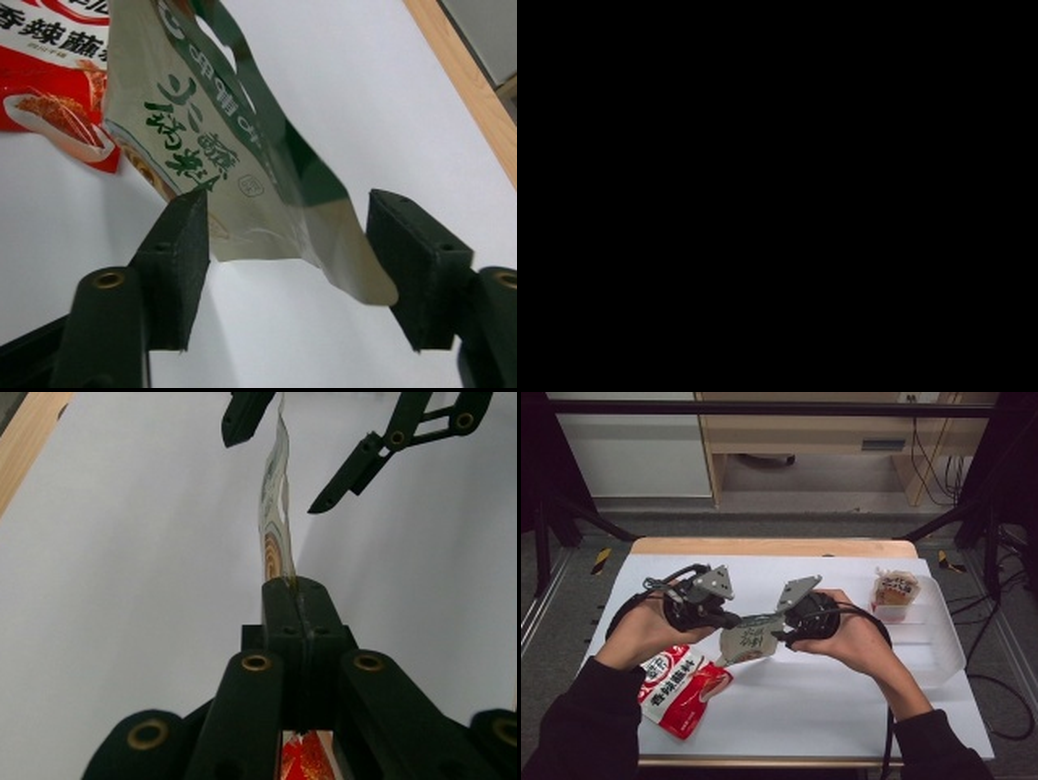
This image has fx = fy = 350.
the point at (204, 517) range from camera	33.4 centimetres
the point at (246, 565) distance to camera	31.4 centimetres
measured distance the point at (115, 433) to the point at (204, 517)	15.2 centimetres
